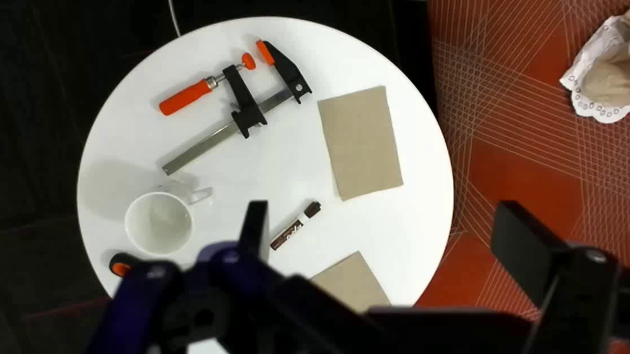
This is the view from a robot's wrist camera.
1. Please report the distance between the lens and pixel (x=608, y=21). Tell me briefly.
Roughly 0.887 m from the viewpoint.
2. How far do you reckon pixel (x=166, y=123) is from the mug at (x=160, y=224)? Tell me briefly.
Roughly 0.153 m.
3. how far away is the white table at (x=287, y=159) from the camera in this shot
Tell me briefly.
I'd estimate 0.657 m.
4. Say how far the white table at (x=287, y=159) is from the marker at (x=294, y=225). Tell me briefly.
About 0.109 m apart.
5. I'm checking: the marker at (x=294, y=225) further than 0.4 m from the camera? Yes or no?
yes
